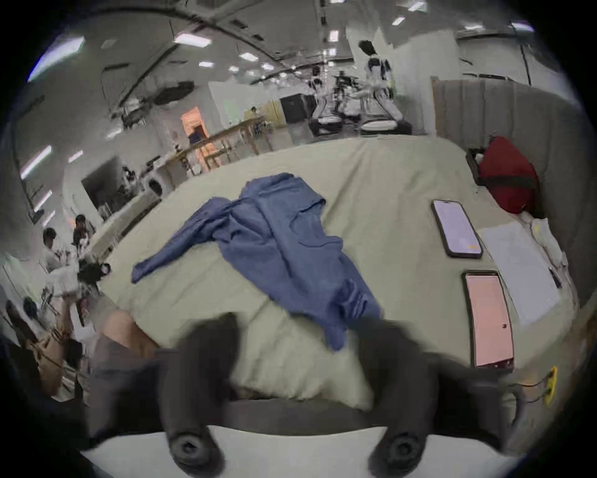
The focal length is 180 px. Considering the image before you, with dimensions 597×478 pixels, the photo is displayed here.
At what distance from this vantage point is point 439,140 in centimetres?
54.0

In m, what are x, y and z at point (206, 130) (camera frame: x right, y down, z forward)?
(-3.796, -4.486, 5.732)

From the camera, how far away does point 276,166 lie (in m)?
0.721

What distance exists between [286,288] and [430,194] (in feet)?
1.235

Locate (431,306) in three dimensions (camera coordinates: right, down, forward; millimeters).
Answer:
(175, 88, 179)

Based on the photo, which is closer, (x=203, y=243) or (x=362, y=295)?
(x=362, y=295)

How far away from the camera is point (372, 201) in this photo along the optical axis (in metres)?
0.367

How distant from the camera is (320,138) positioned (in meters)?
2.871

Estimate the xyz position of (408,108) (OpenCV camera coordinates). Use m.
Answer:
(2.072, -2.457, 2.282)

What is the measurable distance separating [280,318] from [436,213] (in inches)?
13.83

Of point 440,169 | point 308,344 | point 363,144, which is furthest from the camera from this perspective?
point 363,144

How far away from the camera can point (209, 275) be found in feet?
1.124

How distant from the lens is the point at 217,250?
0.396m

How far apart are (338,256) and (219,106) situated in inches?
306.63

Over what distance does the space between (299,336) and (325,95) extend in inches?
155.38

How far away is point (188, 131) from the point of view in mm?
5761

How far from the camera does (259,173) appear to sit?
0.725 meters

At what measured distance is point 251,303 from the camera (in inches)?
10.58

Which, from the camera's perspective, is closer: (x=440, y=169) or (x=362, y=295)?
(x=362, y=295)

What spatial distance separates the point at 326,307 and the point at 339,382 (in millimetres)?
100

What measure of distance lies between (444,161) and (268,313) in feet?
2.162

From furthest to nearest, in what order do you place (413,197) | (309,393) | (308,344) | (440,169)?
(440,169), (413,197), (308,344), (309,393)

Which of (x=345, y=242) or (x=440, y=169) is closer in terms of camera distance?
(x=345, y=242)
